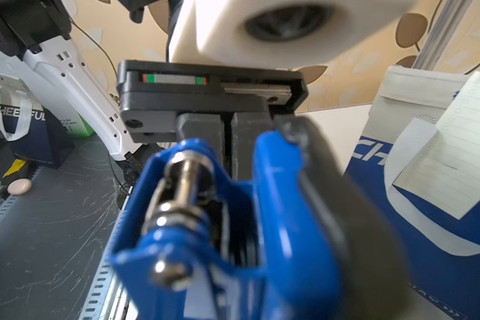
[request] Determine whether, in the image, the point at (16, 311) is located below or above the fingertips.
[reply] below
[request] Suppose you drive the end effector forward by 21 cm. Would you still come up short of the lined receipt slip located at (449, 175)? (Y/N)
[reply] N
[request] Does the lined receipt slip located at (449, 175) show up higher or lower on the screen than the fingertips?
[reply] higher
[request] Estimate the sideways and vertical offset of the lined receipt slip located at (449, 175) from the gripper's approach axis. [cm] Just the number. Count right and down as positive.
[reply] [28.1, 3.7]
